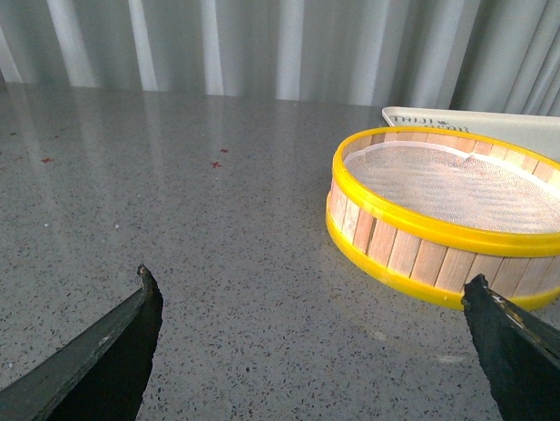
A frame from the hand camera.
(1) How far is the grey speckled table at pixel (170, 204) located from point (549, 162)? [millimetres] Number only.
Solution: 374
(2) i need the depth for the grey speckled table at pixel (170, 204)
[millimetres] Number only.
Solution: 369
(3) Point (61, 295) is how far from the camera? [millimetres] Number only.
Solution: 251
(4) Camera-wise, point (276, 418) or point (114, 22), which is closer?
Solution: point (276, 418)
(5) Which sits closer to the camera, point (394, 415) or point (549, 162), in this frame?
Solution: point (394, 415)
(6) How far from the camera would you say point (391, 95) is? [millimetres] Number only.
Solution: 746
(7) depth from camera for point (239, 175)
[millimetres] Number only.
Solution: 436
